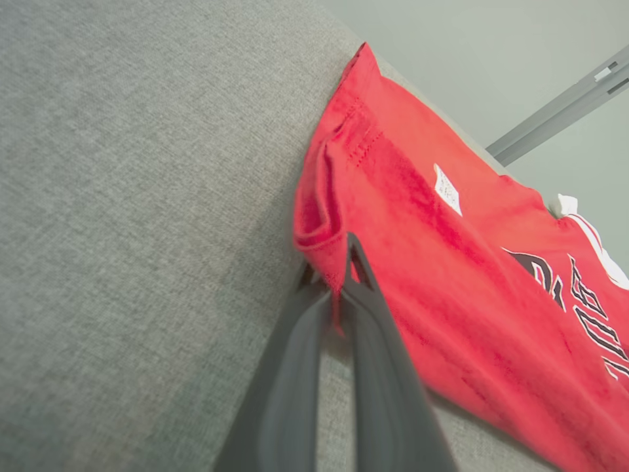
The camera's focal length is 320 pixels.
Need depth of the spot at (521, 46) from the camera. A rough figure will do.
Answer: 19 inches.
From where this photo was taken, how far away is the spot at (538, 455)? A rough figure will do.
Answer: 6 inches.
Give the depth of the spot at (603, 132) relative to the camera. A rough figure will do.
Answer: 22 inches.
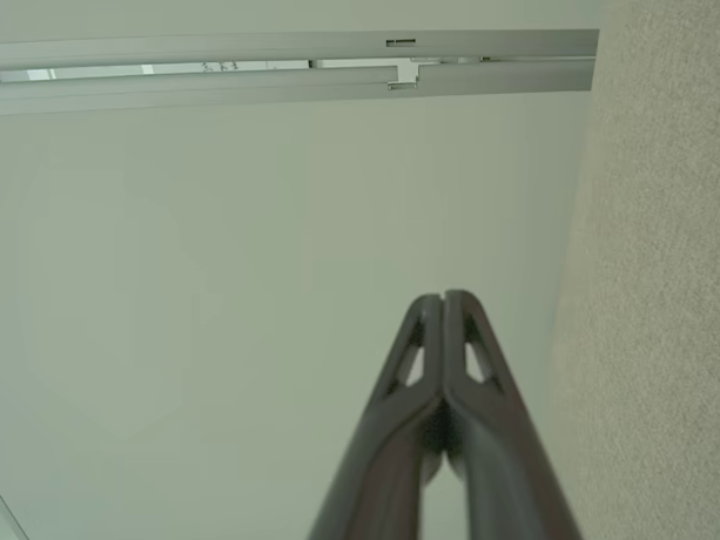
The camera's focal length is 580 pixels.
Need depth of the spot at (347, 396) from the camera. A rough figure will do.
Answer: 32 inches.
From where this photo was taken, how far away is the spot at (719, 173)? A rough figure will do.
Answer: 8 inches.
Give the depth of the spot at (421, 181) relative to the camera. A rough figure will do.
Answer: 26 inches.
